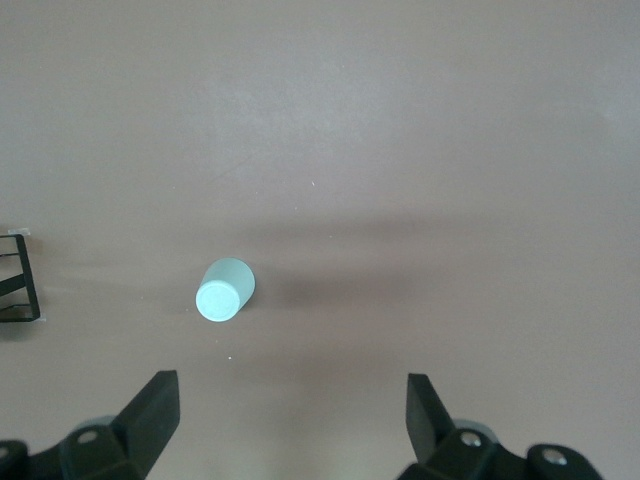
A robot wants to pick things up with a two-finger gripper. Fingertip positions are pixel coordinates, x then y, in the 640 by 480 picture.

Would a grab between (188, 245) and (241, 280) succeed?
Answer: No

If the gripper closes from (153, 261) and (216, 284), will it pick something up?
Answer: No

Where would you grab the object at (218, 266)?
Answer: [[197, 274], [248, 308]]

